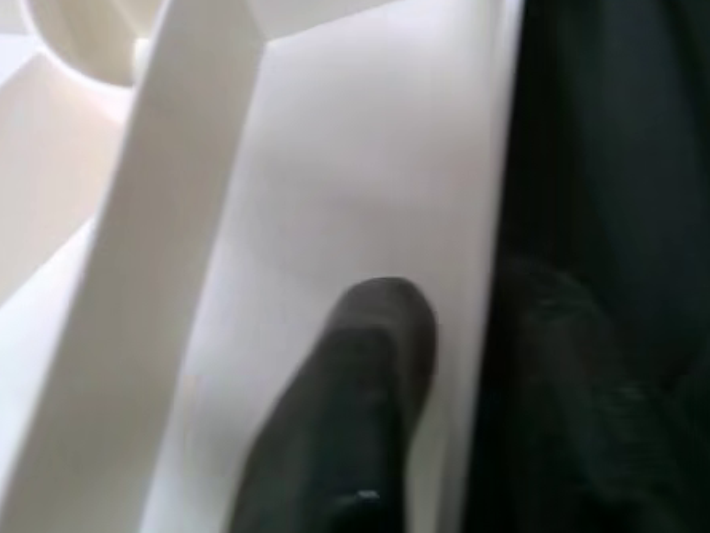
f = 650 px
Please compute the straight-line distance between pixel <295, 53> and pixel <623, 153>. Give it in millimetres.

81 mm

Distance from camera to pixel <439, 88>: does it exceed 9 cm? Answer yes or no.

yes

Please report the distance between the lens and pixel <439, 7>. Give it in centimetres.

15.4 cm

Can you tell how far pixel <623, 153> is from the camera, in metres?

0.137 m

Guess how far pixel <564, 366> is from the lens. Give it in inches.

2.6 in

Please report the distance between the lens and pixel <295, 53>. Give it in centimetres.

15.9 cm

